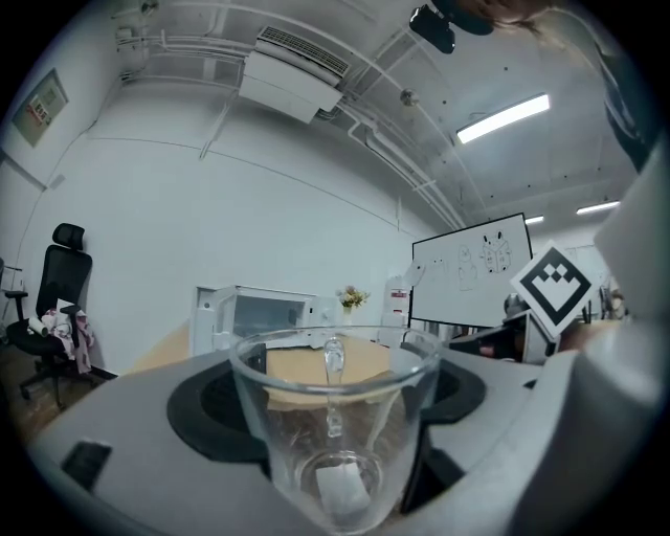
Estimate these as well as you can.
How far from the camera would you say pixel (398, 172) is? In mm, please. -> That's 2028 millimeters.
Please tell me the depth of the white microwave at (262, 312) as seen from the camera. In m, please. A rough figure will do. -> That's 0.81 meters.
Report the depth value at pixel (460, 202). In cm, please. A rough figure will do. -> Close to 319 centimeters.
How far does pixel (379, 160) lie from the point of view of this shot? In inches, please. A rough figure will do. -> Approximately 97 inches.
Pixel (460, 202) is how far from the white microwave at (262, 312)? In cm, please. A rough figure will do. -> 469 centimeters or so.
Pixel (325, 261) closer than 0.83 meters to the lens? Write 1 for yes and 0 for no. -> 0
